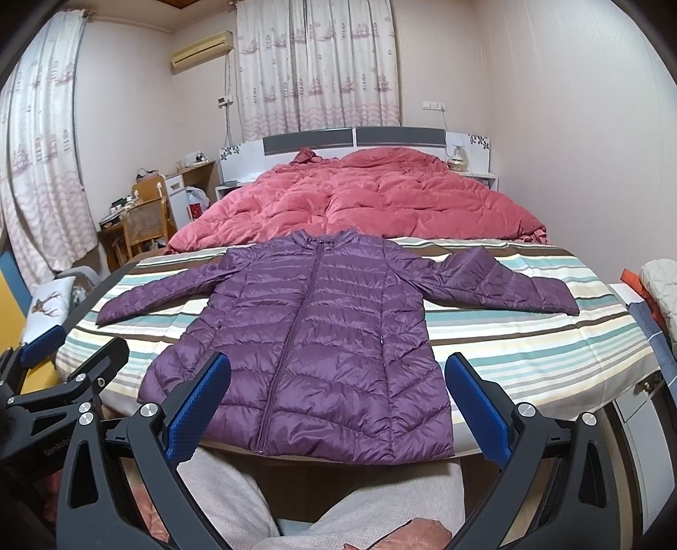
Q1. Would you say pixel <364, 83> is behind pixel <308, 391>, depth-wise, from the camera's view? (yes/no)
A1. Yes.

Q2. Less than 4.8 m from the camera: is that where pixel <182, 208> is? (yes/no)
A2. Yes.

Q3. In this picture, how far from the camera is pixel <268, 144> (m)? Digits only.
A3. 2.28

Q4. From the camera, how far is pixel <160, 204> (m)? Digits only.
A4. 1.32

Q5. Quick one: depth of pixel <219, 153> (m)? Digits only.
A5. 2.39

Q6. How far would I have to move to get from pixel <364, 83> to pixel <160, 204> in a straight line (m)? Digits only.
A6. 2.07

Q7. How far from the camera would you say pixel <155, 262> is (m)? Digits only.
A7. 0.75

